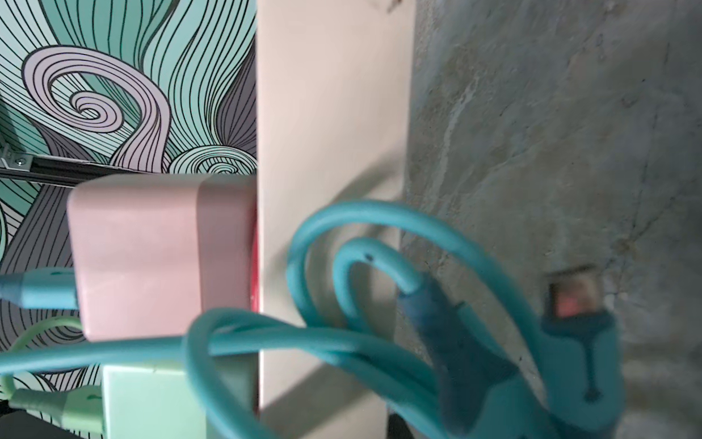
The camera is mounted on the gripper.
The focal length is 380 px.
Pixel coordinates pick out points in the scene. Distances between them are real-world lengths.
Straight-line distance, the point at x=626, y=192 to the point at x=656, y=90: 2.8 cm.
From the viewpoint of this photo, the point at x=47, y=209 is 59.8 cm away.
The segment joining the point at x=1, y=52 and the point at x=591, y=182 has a length of 59.7 cm.
In camera coordinates, the point at x=626, y=192 has a depth of 12.5 cm.
Straight-line distance, the point at x=47, y=209 to the point at x=129, y=238: 67.9 cm.
Seen from the camera, the point at x=591, y=182 lies at a depth of 13.3 cm.
Comparing the point at x=129, y=238 and the point at x=656, y=90, the more distant object is the point at x=656, y=90.
The photo places the point at x=520, y=168 at a depth of 15.7 cm.
